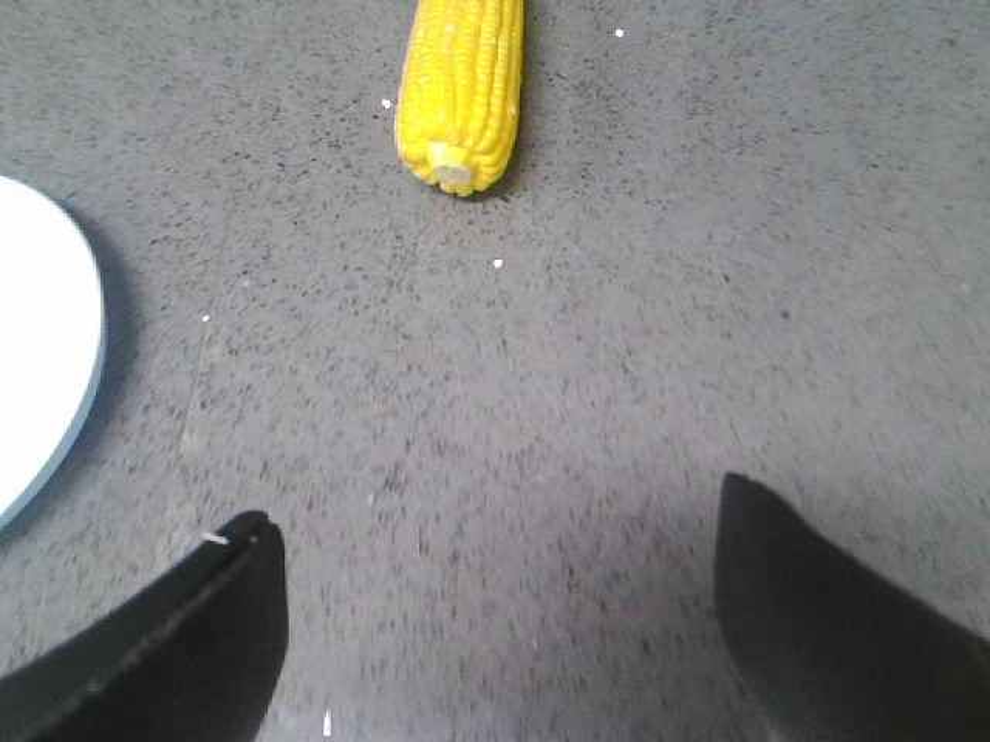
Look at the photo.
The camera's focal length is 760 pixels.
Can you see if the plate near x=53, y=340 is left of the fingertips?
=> yes
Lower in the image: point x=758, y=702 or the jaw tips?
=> point x=758, y=702
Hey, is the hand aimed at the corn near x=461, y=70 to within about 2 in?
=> no
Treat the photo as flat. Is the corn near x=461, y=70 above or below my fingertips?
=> above
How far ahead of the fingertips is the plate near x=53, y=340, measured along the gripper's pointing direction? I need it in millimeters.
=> 194 mm
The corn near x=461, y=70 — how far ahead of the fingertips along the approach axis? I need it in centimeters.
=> 24 cm
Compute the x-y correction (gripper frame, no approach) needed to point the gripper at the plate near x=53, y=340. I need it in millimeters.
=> 181 mm to the left / 34 mm down
